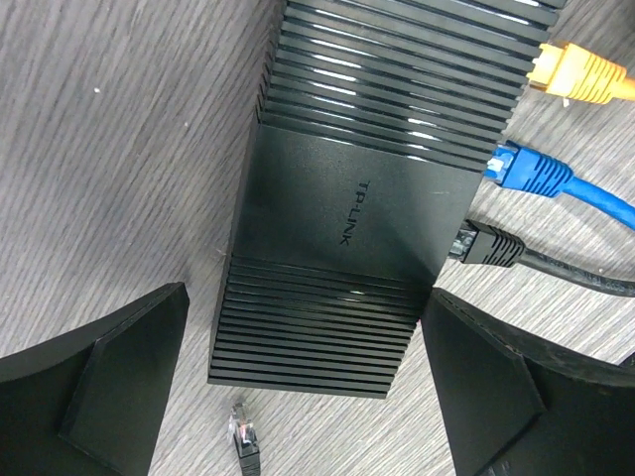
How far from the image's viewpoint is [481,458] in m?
0.10

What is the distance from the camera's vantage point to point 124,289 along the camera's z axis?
0.499ft

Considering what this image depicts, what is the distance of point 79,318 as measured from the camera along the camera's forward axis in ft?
0.51

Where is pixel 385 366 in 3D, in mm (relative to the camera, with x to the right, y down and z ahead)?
(23, 44, 146)

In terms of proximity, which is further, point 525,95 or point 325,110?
point 525,95

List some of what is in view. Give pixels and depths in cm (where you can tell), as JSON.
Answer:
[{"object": "clear plug", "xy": [244, 441]}, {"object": "black TP-Link switch", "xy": [355, 198], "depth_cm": 11.7}]

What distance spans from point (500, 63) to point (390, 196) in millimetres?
42

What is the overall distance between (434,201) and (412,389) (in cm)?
11.2

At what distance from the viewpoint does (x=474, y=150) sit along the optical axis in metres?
0.12

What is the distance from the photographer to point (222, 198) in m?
0.14

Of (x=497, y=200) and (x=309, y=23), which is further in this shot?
(x=497, y=200)

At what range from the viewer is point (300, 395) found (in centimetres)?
19.0

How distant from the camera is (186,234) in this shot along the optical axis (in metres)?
0.14

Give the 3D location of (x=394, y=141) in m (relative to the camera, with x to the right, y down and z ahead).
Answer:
(0.020, -0.025, 0.111)

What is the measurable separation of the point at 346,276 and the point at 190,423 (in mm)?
114

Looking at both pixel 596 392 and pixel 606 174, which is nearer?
pixel 596 392

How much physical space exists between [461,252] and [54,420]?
0.396 ft

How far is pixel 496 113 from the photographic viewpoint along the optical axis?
0.363 feet
